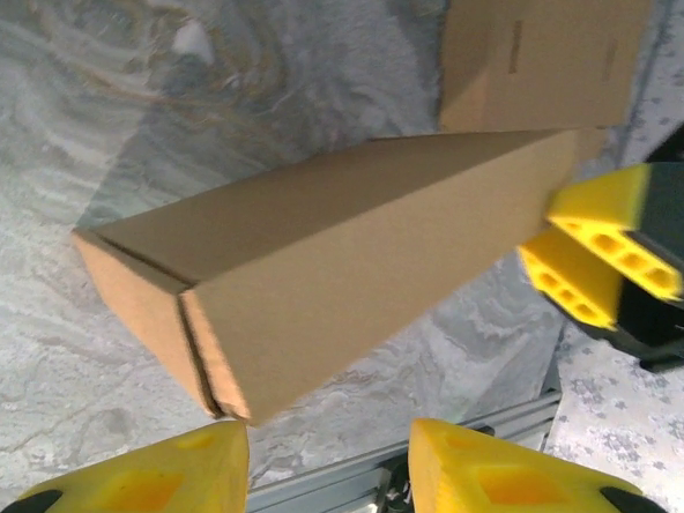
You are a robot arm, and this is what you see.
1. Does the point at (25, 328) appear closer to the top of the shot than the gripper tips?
yes
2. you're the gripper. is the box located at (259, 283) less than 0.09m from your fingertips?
yes
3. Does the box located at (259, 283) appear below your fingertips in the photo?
no
